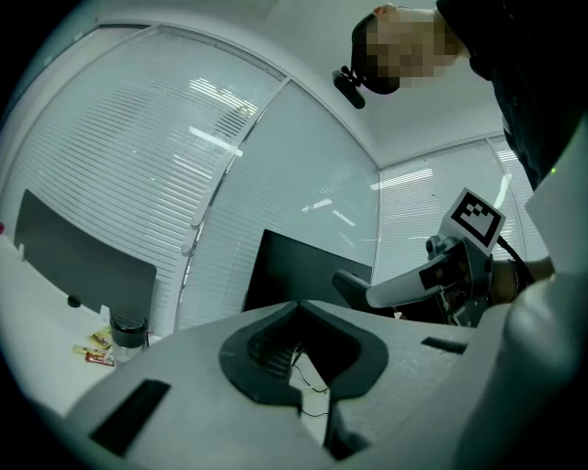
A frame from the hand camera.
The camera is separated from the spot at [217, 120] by 47 centimeters.
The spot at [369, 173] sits 119 centimeters from the camera.
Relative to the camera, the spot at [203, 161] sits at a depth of 45 centimeters.
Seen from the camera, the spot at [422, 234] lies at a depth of 85 centimeters.
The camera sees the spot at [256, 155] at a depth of 59 centimeters.
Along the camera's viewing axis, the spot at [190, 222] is 41 centimeters out.
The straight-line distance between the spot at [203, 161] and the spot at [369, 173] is 135 centimeters.
